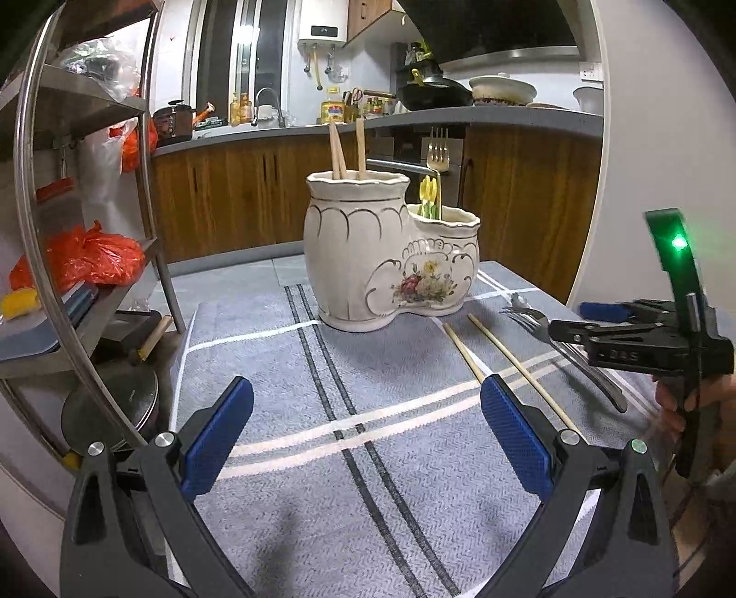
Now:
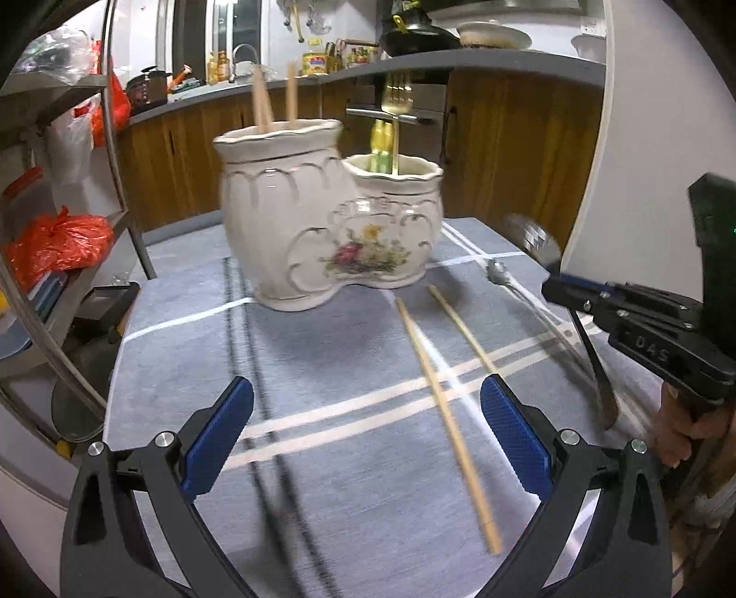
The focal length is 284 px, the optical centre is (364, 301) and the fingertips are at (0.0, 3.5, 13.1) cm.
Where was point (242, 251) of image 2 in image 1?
[326, 276]
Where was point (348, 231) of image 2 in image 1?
[413, 265]
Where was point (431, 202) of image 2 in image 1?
[473, 245]
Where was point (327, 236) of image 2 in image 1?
[399, 267]
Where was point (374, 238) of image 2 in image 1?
[431, 272]
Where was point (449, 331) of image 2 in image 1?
[489, 348]
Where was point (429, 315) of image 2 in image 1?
[472, 336]
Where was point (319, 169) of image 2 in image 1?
[397, 213]
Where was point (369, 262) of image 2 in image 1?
[424, 292]
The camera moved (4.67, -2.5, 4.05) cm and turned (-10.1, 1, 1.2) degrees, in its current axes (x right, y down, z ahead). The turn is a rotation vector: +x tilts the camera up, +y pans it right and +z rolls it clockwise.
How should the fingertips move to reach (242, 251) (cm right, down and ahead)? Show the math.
In image 1: (326, 276)
Lens distortion: too large to triangulate
Depth by eye: about 17.5 cm
Right of the camera: about -8.1 cm
Down from the camera: about -3.4 cm
From the fingertips = (right, down, depth) - fingertips = (-8.1, -3.4, 17.5) - (0.0, 3.5, 13.1) = (-8.1, -6.9, 4.4) cm
If I closed now, would that point be between the fingertips? no
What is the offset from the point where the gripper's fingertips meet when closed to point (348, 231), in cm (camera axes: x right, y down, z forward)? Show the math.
In image 1: (413, 265)
Lens distortion: small
Corrected for the turn = (413, 265) rotated by (10.1, -1, -1.2) degrees = (408, 212)
Shift in x = 408 - 348 = 60 px
Pixels from centre = 408 - 364 = 44 px
Depth = (focal length * move right - pixels from centre * move ahead) / shift = (284 * 4.67 - 44 * 4.05) / 60 = (1326.28 - 178.2) / 60 = 1148.08 / 60 = 19.1 cm
Right of the camera: about -1.1 cm
Down from the camera: about -4.9 cm
From the fingertips = (right, down, depth) - fingertips = (-1.1, -4.9, 19.1) - (0.0, 3.5, 13.1) = (-1.1, -8.4, 6.0) cm
If I closed now, would that point be between the fingertips? no
